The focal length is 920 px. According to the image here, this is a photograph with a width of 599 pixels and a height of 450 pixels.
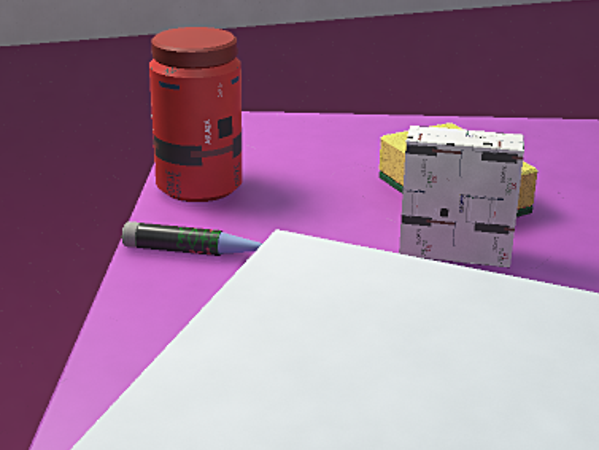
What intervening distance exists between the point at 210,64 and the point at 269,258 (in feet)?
0.596

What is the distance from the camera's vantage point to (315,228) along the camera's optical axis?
2.184 feet

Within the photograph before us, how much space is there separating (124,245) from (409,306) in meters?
0.227

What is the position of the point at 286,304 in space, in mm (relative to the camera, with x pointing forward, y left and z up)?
(492, 7, -42)

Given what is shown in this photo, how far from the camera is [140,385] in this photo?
42.9 cm

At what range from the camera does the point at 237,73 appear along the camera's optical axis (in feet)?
2.207

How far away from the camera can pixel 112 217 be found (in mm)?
2181

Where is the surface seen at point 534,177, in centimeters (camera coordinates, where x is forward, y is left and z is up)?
(67.6, -17.2, 3.5)

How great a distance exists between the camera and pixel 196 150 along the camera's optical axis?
67.6 centimetres

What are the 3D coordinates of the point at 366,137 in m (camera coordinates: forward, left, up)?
(0.824, -0.060, 0.078)

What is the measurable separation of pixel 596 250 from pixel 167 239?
0.295 meters

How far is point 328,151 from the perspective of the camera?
79.4cm

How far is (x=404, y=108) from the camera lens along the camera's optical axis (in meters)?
2.874

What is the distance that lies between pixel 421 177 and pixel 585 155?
0.846 feet

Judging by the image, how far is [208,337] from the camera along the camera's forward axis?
0.464 metres

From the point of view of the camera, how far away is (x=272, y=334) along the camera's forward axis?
0.467 m
